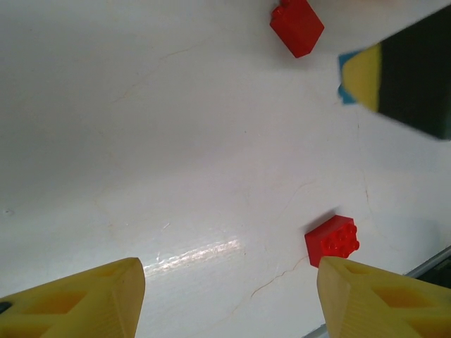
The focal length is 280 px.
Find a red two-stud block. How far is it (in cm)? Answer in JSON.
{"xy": [334, 239], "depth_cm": 24.7}
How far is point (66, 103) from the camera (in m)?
0.151
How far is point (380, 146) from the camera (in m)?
0.313
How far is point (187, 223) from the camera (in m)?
0.192
